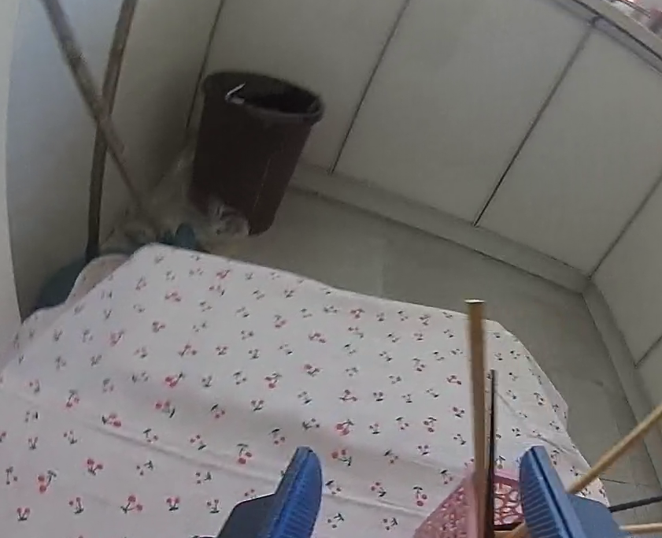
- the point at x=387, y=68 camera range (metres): 1.059
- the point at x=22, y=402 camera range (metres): 0.329
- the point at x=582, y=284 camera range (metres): 1.329
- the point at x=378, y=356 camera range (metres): 0.489
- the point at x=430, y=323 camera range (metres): 0.560
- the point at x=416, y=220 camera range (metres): 1.290
